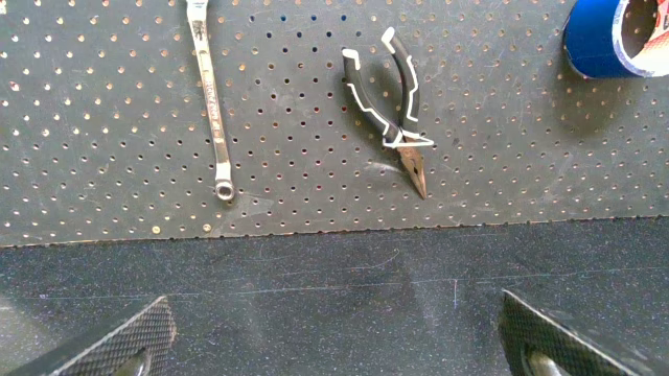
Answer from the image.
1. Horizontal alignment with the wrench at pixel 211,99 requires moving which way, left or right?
Left.
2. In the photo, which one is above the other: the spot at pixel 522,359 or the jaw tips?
The jaw tips.
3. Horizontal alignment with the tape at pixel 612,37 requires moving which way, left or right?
Right.
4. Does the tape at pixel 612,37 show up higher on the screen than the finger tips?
Yes.
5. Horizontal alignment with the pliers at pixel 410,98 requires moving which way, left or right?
Right.
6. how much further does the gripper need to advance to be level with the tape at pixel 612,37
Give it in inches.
Approx. 9.4 inches.
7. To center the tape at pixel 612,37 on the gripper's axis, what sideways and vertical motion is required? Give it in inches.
8.4 inches to the right; 2.5 inches up.
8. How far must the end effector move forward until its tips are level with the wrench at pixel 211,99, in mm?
Approx. 224 millimeters.
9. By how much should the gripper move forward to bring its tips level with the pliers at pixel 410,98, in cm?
Approx. 23.4 centimeters.
